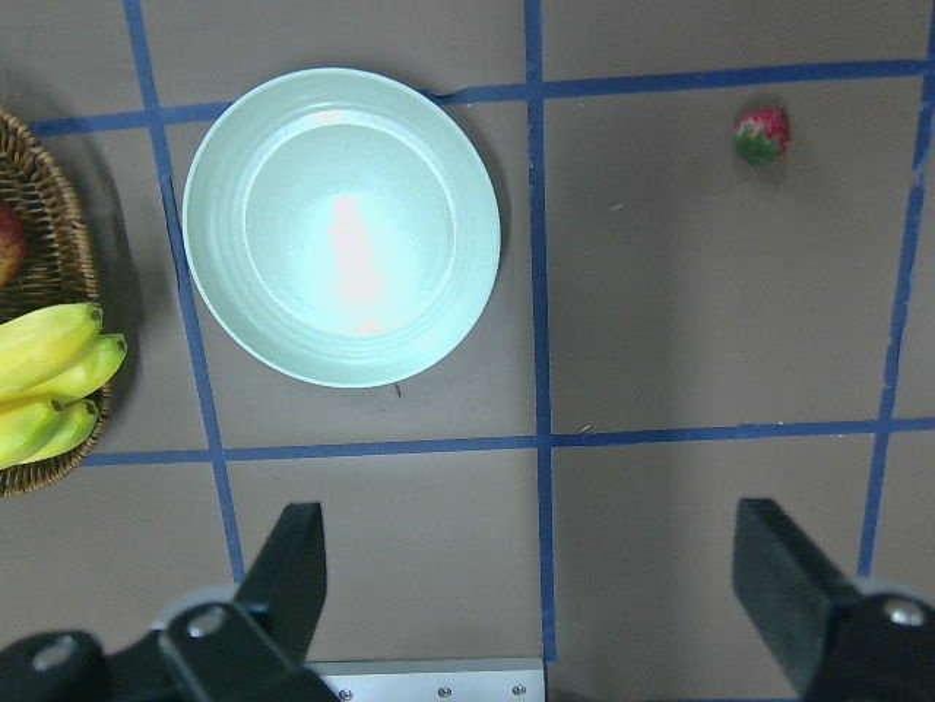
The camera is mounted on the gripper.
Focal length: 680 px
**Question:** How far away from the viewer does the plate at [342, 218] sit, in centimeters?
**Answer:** 43.7 cm.

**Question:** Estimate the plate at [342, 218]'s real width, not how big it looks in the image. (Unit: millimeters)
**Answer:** 196 mm.

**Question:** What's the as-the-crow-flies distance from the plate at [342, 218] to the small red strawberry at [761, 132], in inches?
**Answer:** 10.1 in.

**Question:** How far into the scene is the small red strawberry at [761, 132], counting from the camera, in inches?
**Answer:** 15.5 in.

